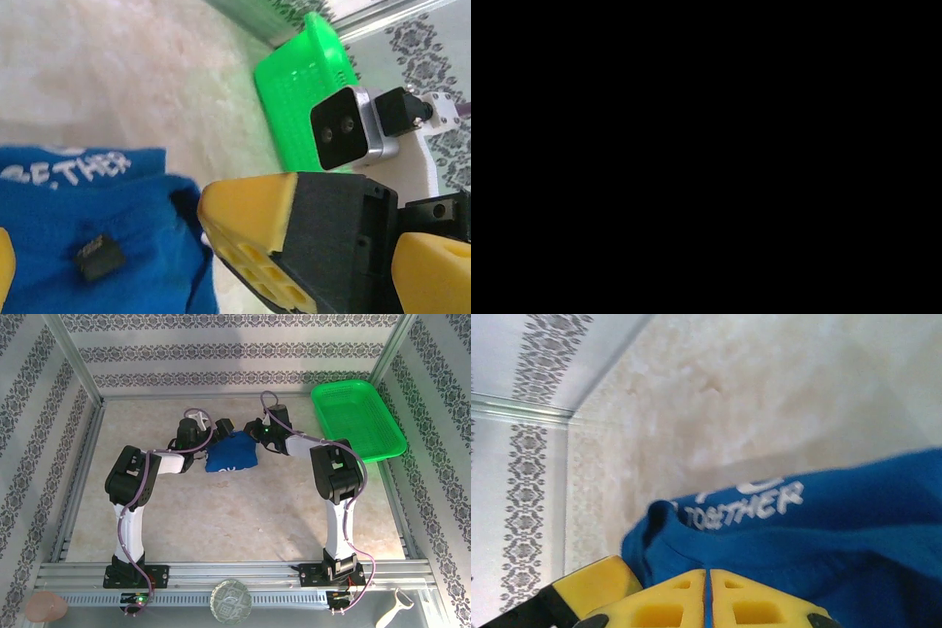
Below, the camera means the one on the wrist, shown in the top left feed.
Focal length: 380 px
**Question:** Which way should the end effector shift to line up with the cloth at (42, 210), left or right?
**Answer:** My answer: left.

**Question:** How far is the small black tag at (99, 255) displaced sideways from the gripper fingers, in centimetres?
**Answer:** From here, 3.7 cm to the left.

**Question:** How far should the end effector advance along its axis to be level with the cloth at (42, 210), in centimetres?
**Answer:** Around 3.8 cm to go.

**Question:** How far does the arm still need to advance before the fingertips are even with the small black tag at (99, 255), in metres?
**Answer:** 0.031 m more.

